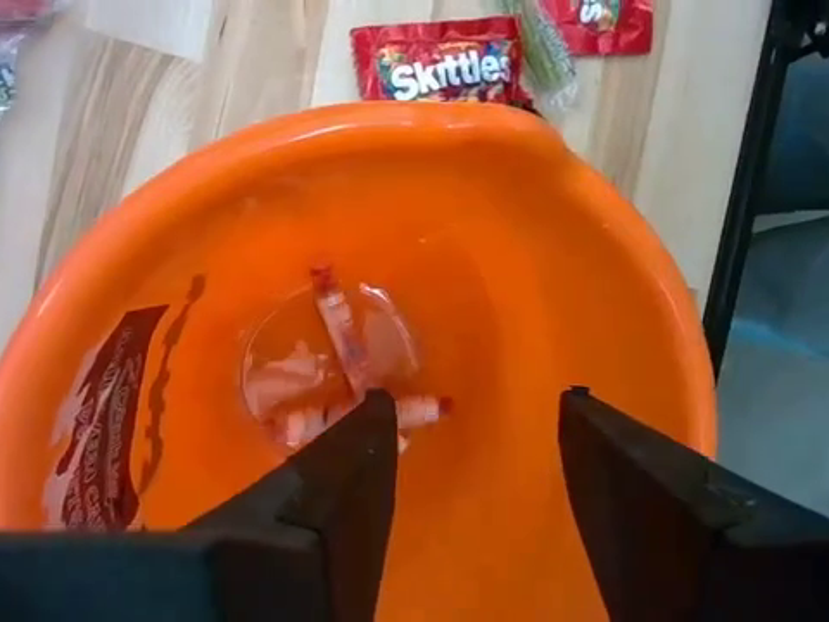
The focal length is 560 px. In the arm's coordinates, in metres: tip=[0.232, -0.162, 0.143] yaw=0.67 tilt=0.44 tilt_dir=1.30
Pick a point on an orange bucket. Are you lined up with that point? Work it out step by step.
Orange bucket: at (515, 209)
Where the gripper would land: (346, 337)
Offset right in the image ≈ 0.026 m
Offset up in the image ≈ 0.043 m
Image right, in the arm's axes = (cos(yaw), sin(yaw)) = (cos(0.67), sin(0.67)) = (0.784, 0.621)
Image up, in the arm's axes = (-sin(yaw), cos(yaw)) = (-0.621, 0.784)
Move = offset right × image right + offset up × image up = 0.026 × (0.784, 0.621) + 0.043 × (-0.621, 0.784) = (-0.006, 0.050) m
Target = tip + move = (0.232, -0.162) + (-0.006, 0.050) = (0.226, -0.112) m
Length of the move = √((-0.006)² + 0.050²) = 0.050 m
Lined up (within 0.02 m)? 0.050 ≥ 0.02, so no
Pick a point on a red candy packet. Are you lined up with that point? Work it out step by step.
Red candy packet: at (442, 61)
Where the gripper would land: (346, 337)
Offset right in the image ≈ 0.047 m
Offset up in the image ≈ 0.117 m
Image right, in the arm's axes = (cos(yaw), sin(yaw)) = (cos(0.67), sin(0.67)) = (0.784, 0.621)
Image up, in the arm's axes = (-sin(yaw), cos(yaw)) = (-0.621, 0.784)
Move = offset right × image right + offset up × image up = 0.047 × (0.784, 0.621) + 0.117 × (-0.621, 0.784) = (-0.036, 0.121) m
Target = tip + move = (0.232, -0.162) + (-0.036, 0.121) = (0.196, -0.041) m
Length of the move = √((-0.036)² + 0.121²) = 0.126 m
Lined up (within 0.02 m)? 0.126 ≥ 0.02, so no
